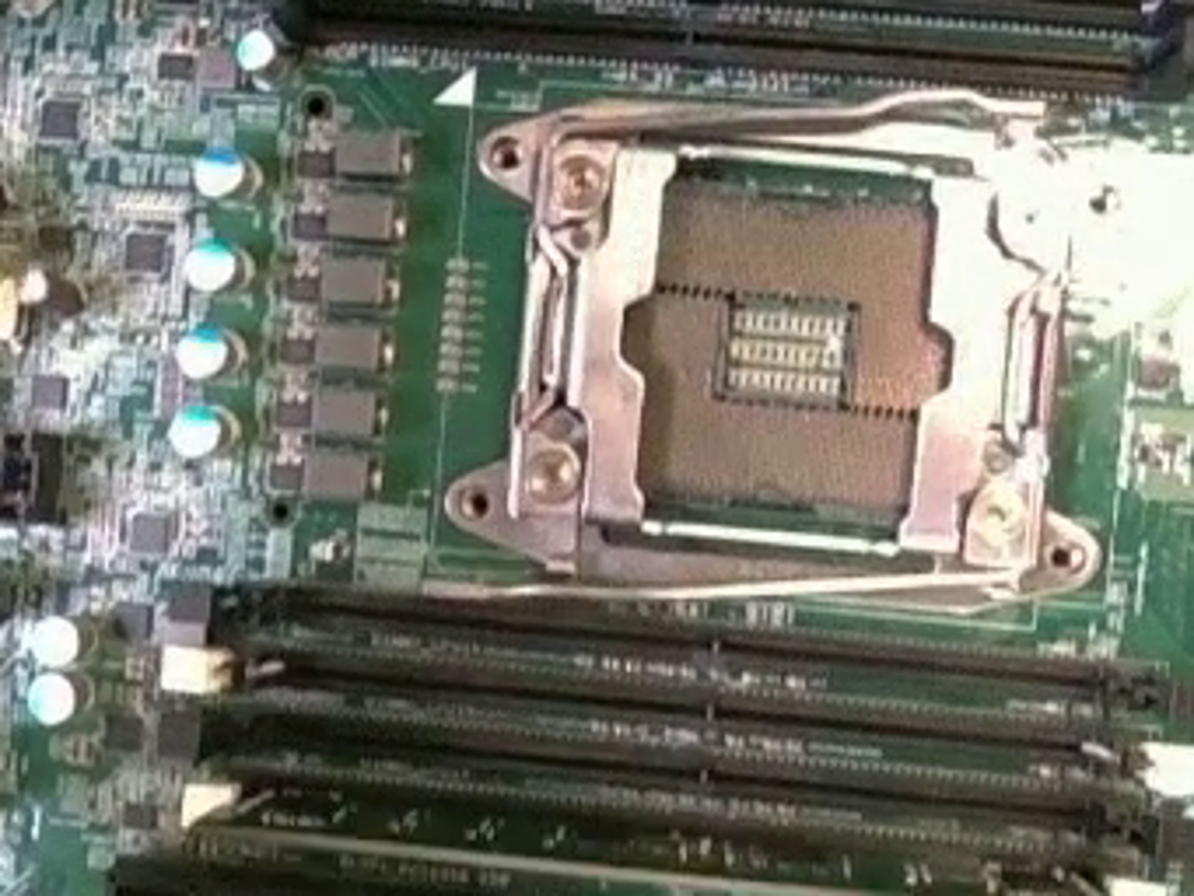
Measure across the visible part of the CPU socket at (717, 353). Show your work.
Physical span ~ 8.2 cm
Endpoints: (523, 353), (1059, 353)
Apparent span = 1059 - 523 = 536 px
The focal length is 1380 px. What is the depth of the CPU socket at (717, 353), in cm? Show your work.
Depth = focal length * physical span / apparent span = 1380 * 8.2 / 536 = 21.1 cm
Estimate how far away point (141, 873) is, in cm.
21.9
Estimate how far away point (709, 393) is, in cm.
21.6
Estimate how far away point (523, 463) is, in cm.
21.7
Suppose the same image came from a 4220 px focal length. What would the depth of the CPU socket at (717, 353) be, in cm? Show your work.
Depth = focal length * physical span / apparent span = 4220 * 8.2 / 536 = 64.6 cm
